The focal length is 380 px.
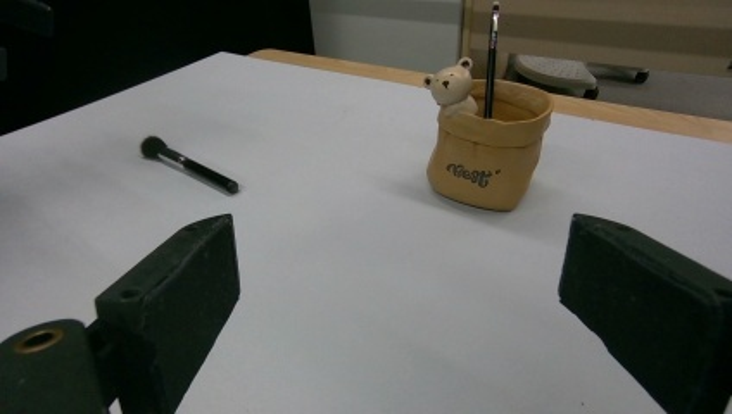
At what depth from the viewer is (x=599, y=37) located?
1.200 metres

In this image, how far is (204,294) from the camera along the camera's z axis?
3.09 inches

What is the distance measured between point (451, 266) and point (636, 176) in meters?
0.187

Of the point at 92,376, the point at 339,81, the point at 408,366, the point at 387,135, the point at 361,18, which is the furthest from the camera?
the point at 361,18

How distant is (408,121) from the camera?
412 mm

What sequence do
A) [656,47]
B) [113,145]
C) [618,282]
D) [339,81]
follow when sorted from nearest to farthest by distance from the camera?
[618,282] < [113,145] < [339,81] < [656,47]

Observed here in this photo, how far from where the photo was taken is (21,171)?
0.395 m

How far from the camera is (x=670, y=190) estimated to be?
11.48 inches

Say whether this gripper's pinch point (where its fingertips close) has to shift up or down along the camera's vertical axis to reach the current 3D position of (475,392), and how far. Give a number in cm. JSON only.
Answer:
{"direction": "down", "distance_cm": 8.5}

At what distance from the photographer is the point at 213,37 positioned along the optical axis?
135.5 cm

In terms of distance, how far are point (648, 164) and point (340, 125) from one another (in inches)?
11.52

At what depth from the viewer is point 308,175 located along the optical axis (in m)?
0.348

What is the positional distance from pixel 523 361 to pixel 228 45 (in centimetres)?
153.7

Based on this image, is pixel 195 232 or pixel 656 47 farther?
pixel 656 47

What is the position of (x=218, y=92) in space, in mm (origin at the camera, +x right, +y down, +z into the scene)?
(-206, -163, 527)

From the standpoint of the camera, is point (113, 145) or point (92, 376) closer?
point (92, 376)

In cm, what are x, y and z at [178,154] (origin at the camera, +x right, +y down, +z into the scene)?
(-18.7, -5.4, 37.6)

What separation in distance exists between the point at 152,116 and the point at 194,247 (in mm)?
483

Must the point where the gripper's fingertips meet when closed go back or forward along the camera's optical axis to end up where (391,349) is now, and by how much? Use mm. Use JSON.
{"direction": "forward", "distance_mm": 97}

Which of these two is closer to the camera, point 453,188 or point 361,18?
point 453,188

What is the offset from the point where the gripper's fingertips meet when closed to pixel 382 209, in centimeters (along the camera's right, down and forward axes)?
(0.5, -0.7, 18.9)

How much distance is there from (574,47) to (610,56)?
4.49 inches

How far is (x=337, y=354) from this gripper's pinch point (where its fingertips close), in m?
0.124

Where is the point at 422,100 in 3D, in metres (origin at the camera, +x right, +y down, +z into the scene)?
(0.069, -0.129, 0.450)

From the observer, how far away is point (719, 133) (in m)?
0.378

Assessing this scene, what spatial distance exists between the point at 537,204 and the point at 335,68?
442 millimetres

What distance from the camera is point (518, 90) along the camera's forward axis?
0.925ft
